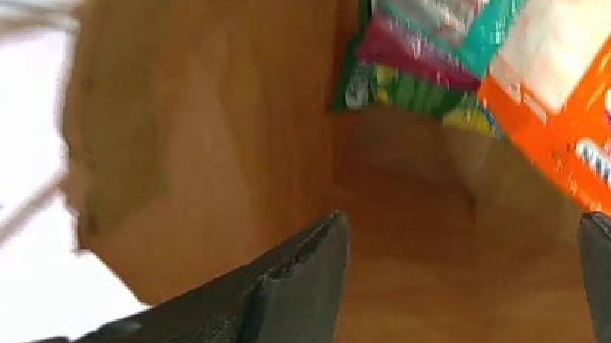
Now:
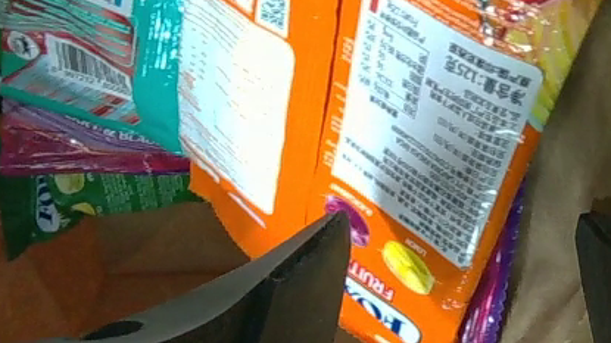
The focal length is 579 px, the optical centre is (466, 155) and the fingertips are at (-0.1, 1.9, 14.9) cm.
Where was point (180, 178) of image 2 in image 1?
[442, 97]
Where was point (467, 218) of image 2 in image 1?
out of view
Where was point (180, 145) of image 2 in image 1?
[488, 63]
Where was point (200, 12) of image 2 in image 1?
out of view
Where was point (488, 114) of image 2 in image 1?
out of view
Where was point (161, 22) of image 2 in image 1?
out of view
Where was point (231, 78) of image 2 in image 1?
[564, 24]
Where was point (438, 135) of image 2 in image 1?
out of view
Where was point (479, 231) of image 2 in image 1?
out of view
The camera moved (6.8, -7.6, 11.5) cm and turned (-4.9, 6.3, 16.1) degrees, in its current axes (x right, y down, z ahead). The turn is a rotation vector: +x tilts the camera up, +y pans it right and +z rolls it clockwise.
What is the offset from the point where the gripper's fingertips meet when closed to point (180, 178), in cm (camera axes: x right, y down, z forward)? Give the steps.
In image 1: (442, 97)
Lens distortion: small
Corrected for the turn = (442, 97) rotated by (4.9, -6.3, -16.1) degrees = (355, 64)
Disparity in x = 355 − 180 = 175 px
Pixels from centre = 355 − 466 = -111 px
Depth = (focal length × move right − pixels from centre × move ahead) ÷ disparity = (579 × 6.8 − (-111) × 11.5) ÷ 175 = (3937.2 − (-1276.5)) ÷ 175 = 5213.7 ÷ 175 = 29.8 cm
Right of the camera ≈ -14.9 cm
Down from the camera ≈ 1.2 cm
From the fingertips = (right, down, depth) − fingertips = (-14.9, 1.2, 29.8) − (-0.1, 1.9, 14.9) = (-14.8, -0.7, 14.9) cm
Between the fingers? no
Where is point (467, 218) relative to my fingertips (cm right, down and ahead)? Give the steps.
In image 1: out of view, so can't triangulate
Estimated depth ≈ 14.5 cm
Right of the camera = (x − centre x) × depth ÷ focal length = (467 − 466) × 14.5 ÷ 579 = 0.0 cm
Down from the camera = (y − centre y) × depth ÷ focal length = (218 − 155) × 14.5 ÷ 579 = 1.6 cm
From the fingertips = (right, down, depth) − fingertips = (0.0, 1.6, 14.5) − (-0.1, 1.9, 14.9) = (0.1, -0.3, -0.4) cm
Between the fingers? yes
